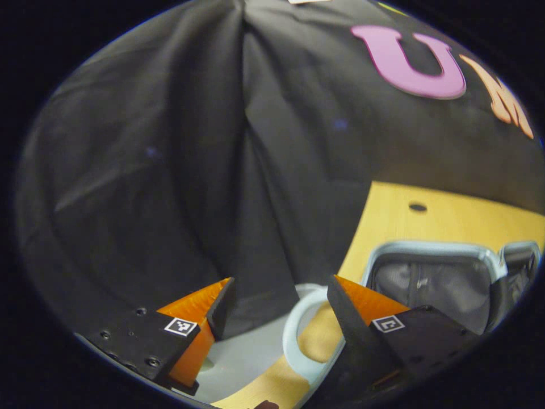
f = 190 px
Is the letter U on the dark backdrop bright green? No, the letter U is pinkish-purple.
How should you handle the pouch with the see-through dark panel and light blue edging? Grip it gently by its light blue edging so you don't crush or scratch the dark panel.
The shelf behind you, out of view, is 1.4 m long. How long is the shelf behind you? The shelf behind me is 1.4 m long.
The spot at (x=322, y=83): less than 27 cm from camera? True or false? False
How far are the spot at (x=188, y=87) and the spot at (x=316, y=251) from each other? 84.0 cm
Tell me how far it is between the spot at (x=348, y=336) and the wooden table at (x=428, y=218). 46.1 cm
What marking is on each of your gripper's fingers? A small black-and-white square marker
